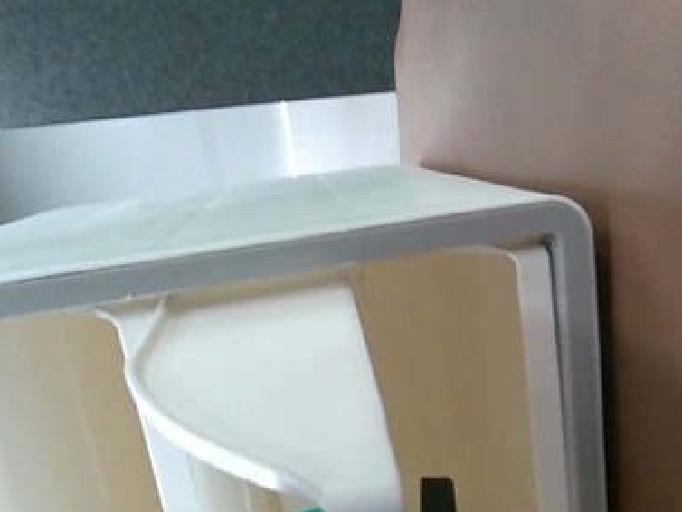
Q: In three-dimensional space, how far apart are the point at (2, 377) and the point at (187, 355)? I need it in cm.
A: 11cm
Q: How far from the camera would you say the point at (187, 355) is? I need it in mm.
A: 194mm
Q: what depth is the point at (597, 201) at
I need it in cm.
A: 24cm
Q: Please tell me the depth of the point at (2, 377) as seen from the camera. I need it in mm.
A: 268mm
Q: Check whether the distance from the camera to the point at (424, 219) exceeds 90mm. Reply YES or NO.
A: YES
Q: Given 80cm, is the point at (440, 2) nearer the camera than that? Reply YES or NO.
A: YES
